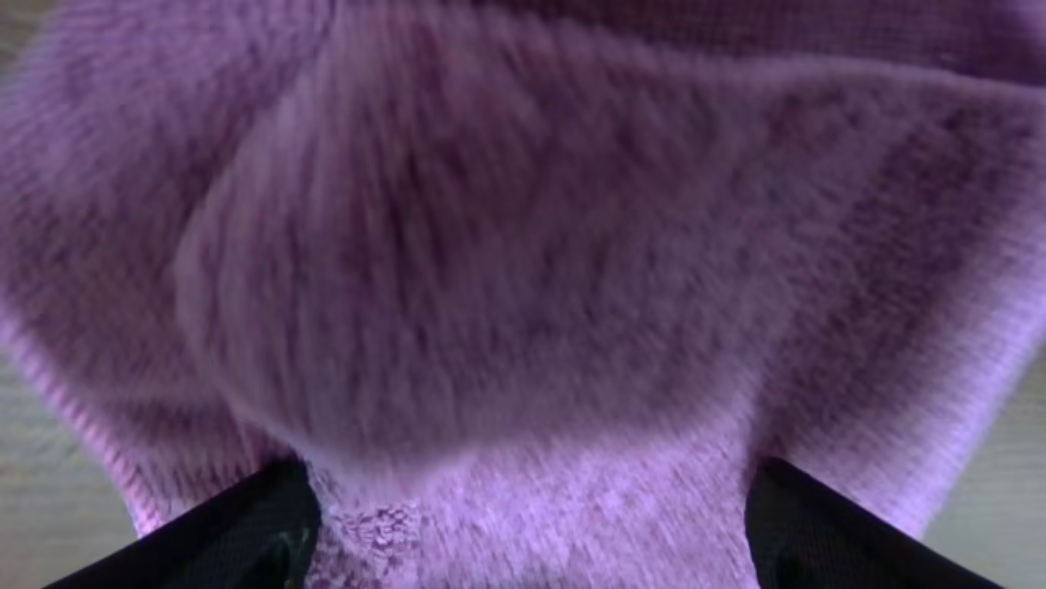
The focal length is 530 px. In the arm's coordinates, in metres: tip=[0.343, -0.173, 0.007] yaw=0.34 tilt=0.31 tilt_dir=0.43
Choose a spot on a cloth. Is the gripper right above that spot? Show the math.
Cloth: at (531, 256)
Where the gripper would land: (521, 483)
Gap right in the image ≈ 0.002 m
Gap up in the image ≈ 0.043 m
Image right, in the arm's axes = (cos(yaw), sin(yaw)) = (cos(0.34), sin(0.34)) = (0.943, 0.333)
Image up, in the arm's axes = (-sin(yaw), cos(yaw)) = (-0.333, 0.943)
Move = gap right * image right + gap up * image up = 0.002 * (0.943, 0.333) + 0.043 * (-0.333, 0.943) = (-0.012, 0.041) m
Goal = tip + move = (0.343, -0.173) + (-0.012, 0.041) = (0.331, -0.132) m
Length of the move = sqrt((-0.012)^2 + 0.041^2) = 0.043 m
Lined up (within 0.02 m)? 0.043 >= 0.02, so no
